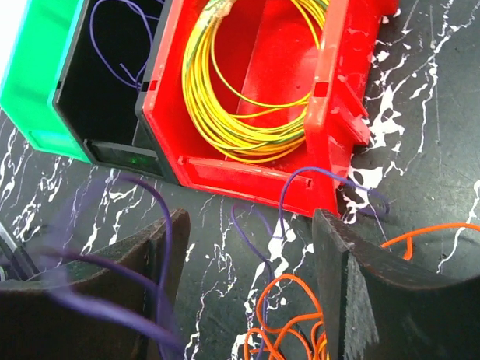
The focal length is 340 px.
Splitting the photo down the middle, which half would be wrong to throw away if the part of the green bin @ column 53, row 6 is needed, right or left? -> Left
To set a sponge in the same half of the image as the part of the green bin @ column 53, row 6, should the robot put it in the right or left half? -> Left
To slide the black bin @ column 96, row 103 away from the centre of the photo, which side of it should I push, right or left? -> Right
